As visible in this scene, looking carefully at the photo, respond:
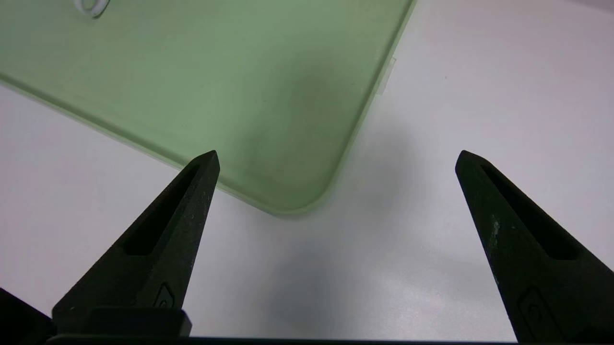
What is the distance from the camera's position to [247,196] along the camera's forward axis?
22.7cm

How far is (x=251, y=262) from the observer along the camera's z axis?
0.723ft

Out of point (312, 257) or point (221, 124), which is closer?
point (312, 257)

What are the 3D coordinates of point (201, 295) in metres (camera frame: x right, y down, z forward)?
(-0.077, 0.086, 0.221)

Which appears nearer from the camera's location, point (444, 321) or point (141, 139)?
point (444, 321)

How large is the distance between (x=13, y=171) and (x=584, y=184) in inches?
16.81

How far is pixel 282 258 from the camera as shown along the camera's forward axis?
0.218 m

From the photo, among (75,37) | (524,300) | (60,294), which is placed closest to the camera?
(524,300)

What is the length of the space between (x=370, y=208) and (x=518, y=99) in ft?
0.424

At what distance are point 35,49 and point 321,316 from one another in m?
0.322

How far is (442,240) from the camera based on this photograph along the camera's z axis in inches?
8.21

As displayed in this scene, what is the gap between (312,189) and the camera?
222 millimetres

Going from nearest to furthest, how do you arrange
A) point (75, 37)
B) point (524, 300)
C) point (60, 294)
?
point (524, 300) → point (60, 294) → point (75, 37)

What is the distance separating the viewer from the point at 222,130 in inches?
9.28

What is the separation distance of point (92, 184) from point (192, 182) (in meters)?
0.199

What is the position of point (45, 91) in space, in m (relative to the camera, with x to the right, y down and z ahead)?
(-0.221, -0.069, 0.258)

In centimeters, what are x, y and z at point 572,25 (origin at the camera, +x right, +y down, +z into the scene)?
(18.8, -10.7, 22.1)

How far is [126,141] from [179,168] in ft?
0.169

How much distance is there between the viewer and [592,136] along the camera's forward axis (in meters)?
0.208

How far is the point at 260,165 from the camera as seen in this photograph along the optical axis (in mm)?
229

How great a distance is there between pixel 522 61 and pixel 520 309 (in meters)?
0.209

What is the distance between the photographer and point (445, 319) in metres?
0.201
